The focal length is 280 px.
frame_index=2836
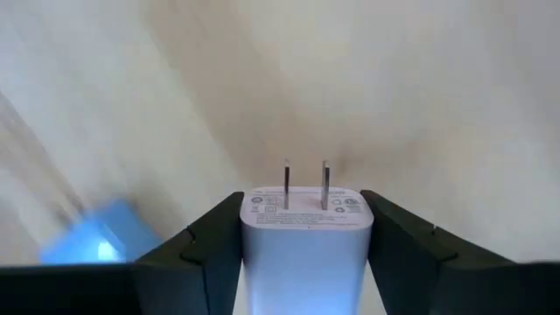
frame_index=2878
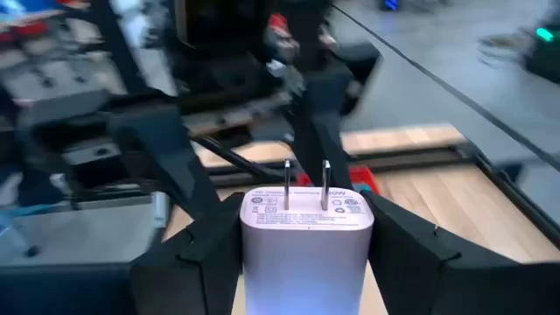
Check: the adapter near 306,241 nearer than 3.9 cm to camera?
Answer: no
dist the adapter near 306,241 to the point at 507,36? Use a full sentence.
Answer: The adapter near 306,241 and the point at 507,36 sit about 526.4 cm from each other.
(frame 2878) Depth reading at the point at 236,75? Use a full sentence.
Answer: The point at 236,75 has a depth from the camera of 15.5 cm.
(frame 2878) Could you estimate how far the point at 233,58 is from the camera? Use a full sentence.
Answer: Looking through the camera, the point at 233,58 is about 15.4 cm away.
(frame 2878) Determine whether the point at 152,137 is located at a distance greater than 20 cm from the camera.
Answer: no
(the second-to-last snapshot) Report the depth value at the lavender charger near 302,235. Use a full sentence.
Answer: The distance between the camera and the lavender charger near 302,235 comes out to 8.1 cm.
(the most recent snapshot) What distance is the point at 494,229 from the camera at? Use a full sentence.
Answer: The depth of the point at 494,229 is 51.9 cm.
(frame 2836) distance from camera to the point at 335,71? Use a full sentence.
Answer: The point at 335,71 has a depth from the camera of 14.3 cm.
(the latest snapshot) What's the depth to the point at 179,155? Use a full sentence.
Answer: Seen from the camera, the point at 179,155 lies at a depth of 12.8 cm.
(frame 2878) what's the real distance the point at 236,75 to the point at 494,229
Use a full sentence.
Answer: The real-world distance between the point at 236,75 and the point at 494,229 is approximately 58.5 cm.
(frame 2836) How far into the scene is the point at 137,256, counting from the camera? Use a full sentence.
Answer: Looking through the camera, the point at 137,256 is about 15.4 cm away.
